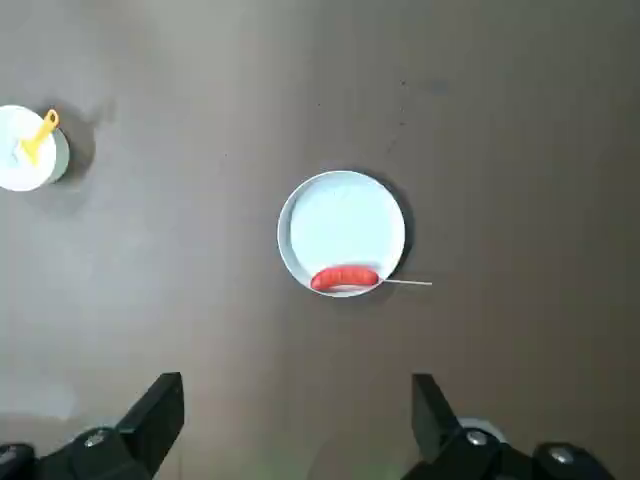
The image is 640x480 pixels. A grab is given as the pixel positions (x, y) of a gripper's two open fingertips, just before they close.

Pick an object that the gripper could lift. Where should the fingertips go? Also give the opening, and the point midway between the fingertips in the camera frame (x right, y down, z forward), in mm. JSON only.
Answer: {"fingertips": [[383, 238], [409, 241]], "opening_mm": 38, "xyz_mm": [110, -3, 569]}

